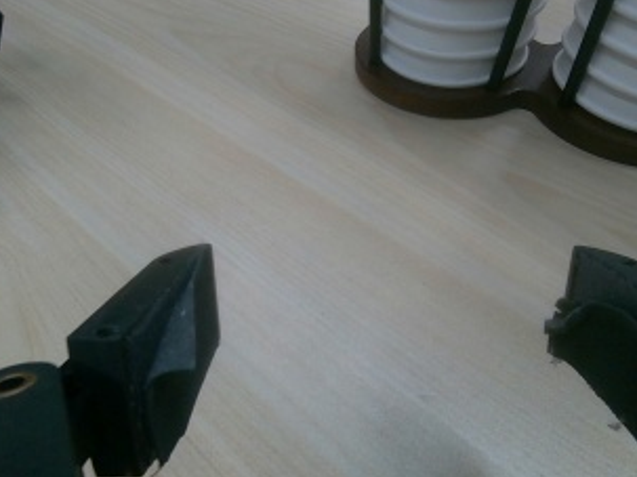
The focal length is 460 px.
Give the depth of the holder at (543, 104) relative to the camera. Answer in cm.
22.6
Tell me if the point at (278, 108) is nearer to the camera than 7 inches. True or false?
false
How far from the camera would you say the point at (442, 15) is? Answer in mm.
207
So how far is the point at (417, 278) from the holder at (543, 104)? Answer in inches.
4.9
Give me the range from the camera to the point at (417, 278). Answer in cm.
17.6
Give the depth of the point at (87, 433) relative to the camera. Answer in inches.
2.6
